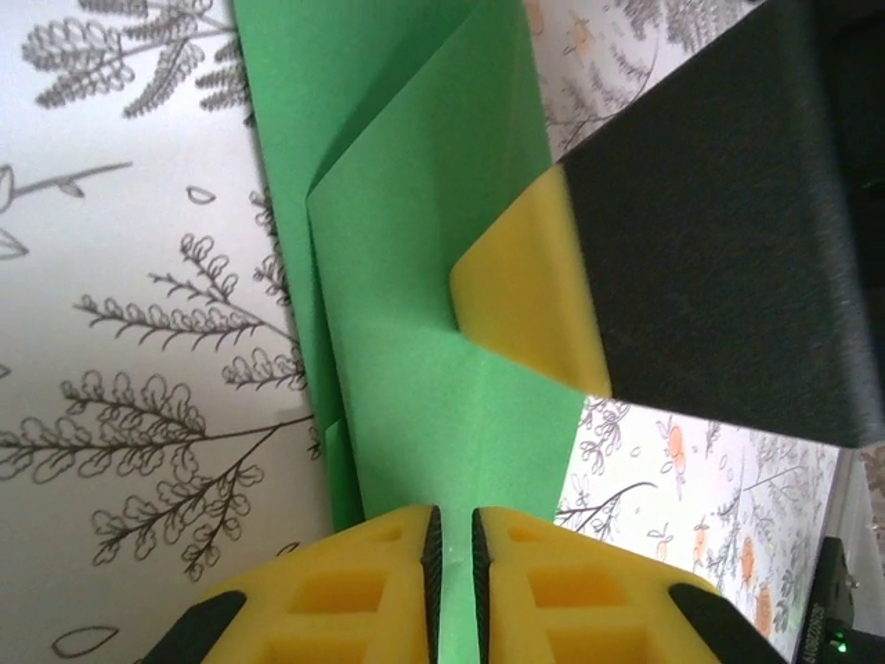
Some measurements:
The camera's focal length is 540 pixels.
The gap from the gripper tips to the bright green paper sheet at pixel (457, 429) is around 2.4 cm.
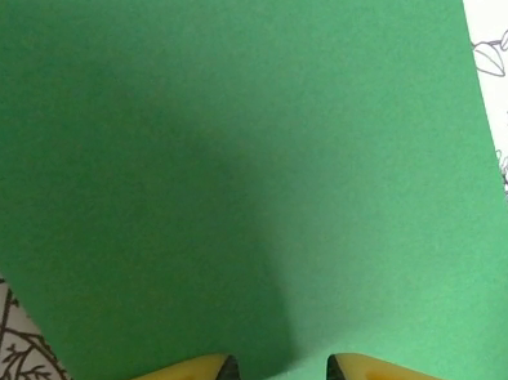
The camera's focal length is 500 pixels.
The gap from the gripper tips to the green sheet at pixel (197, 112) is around 5.1 cm.
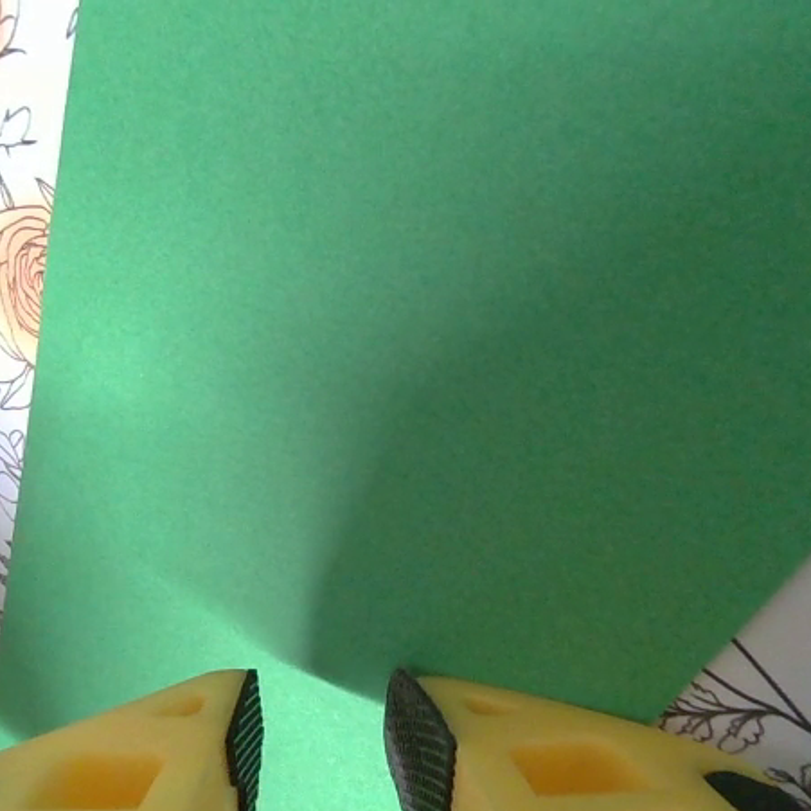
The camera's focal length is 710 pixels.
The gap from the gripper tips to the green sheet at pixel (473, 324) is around 5.3 cm.
